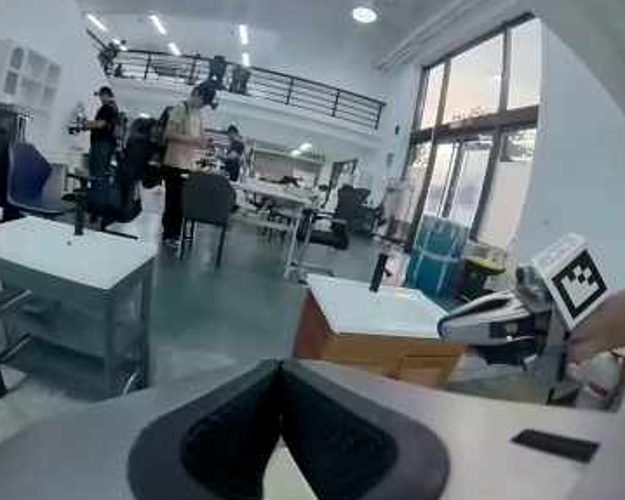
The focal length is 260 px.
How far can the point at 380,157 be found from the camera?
5.84 m

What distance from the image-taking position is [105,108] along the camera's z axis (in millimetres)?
2529

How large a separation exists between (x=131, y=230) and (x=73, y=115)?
2.27m

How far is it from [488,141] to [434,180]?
1.25 m

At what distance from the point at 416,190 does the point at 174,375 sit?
514.5 centimetres

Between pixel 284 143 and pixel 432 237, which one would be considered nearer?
pixel 432 237

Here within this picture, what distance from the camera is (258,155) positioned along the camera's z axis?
570.7cm

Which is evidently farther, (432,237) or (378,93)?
(378,93)

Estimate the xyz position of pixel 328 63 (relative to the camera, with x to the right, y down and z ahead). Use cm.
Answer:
(45.6, -426.6, 524.9)

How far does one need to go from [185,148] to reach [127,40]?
5455 mm

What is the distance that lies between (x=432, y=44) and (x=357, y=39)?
5.511 ft

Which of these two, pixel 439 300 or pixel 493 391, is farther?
pixel 439 300

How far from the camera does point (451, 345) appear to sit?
0.91 meters

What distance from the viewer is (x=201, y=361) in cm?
113.4

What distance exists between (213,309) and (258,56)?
6058mm

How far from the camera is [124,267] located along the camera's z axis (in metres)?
0.73

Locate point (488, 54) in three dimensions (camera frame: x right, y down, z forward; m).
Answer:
(3.150, -3.278, 3.502)

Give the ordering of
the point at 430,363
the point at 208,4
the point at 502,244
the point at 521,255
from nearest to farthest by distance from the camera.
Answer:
the point at 430,363, the point at 521,255, the point at 502,244, the point at 208,4

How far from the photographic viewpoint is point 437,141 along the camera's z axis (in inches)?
183.49

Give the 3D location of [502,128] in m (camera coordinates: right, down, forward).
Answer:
(2.875, -1.752, 3.315)

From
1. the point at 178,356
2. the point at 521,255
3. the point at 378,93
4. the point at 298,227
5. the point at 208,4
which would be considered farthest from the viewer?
the point at 378,93

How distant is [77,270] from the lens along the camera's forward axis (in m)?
0.62

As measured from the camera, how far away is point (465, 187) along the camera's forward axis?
404.5cm
